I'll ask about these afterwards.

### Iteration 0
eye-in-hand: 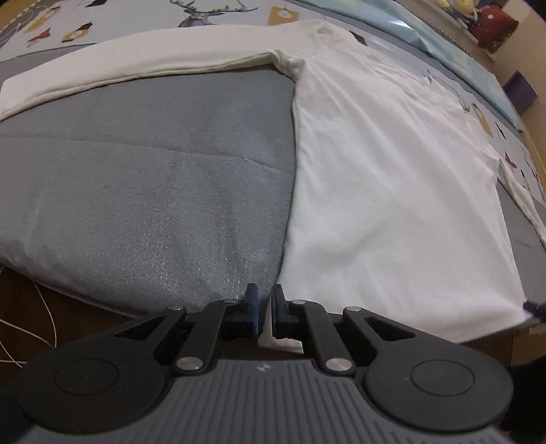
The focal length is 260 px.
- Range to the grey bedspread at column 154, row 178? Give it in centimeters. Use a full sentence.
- Measured from the camera, the grey bedspread at column 154, row 178 is 20.6 centimeters away.

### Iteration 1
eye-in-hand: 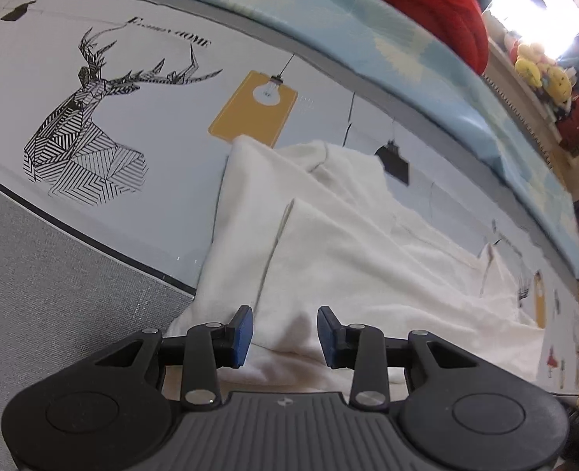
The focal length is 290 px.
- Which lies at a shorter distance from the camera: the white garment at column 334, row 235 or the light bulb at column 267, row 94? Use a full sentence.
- Looking at the white garment at column 334, row 235 and the light bulb at column 267, row 94, the camera sits closer to the white garment.
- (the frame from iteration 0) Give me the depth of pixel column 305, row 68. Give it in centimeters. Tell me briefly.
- Pixel column 305, row 68 sits 29.0 centimeters from the camera.
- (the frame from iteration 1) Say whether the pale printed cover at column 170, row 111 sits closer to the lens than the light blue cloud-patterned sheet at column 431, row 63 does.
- yep
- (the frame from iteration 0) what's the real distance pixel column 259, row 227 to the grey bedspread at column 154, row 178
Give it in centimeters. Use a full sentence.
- Taking depth into account, pixel column 259, row 227 and the grey bedspread at column 154, row 178 are 10.4 centimeters apart.
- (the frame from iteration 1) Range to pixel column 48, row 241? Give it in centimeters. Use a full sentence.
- The distance from the camera to pixel column 48, row 241 is 14.9 centimeters.
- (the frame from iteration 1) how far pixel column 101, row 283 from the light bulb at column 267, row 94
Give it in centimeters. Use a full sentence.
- Pixel column 101, row 283 and the light bulb at column 267, row 94 are 23.6 centimeters apart.
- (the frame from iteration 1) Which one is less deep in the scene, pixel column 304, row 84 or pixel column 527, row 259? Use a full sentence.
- Of pixel column 304, row 84 and pixel column 527, row 259, the camera is closer to pixel column 304, row 84.
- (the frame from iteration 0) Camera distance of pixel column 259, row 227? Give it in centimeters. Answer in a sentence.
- The distance between the camera and pixel column 259, row 227 comes out to 21.3 centimeters.
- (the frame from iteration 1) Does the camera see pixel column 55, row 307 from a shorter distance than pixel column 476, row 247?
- yep
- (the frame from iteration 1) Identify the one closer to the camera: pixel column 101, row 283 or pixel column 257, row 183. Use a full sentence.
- Out of pixel column 101, row 283 and pixel column 257, row 183, closest to the camera is pixel column 101, row 283.
